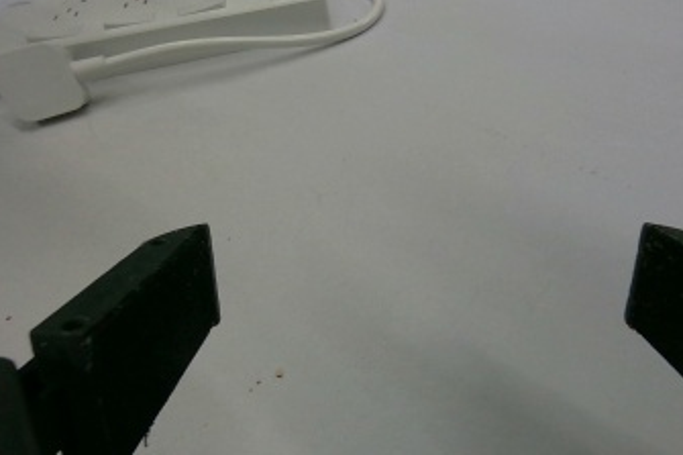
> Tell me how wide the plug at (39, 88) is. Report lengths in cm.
3.8 centimeters
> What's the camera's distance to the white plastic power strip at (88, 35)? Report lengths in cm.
26.1 centimeters
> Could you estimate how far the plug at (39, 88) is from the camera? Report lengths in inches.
9.3 inches
